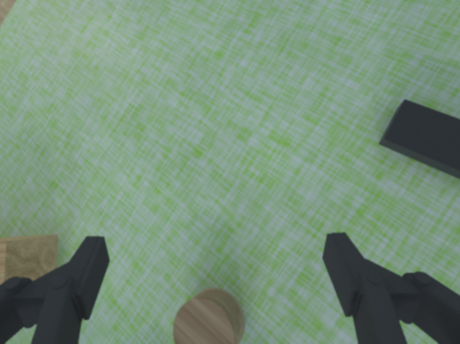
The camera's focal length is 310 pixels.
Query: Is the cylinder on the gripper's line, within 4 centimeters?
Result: Nope.
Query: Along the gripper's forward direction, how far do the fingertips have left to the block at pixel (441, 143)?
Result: 4.9 centimeters.
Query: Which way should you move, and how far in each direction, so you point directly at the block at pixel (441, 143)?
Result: Move 11.7 centimeters right and 2.0 centimeters up to align with the block at pixel (441, 143).
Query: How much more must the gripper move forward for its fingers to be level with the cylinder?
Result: Around 2.0 centimeters to go.
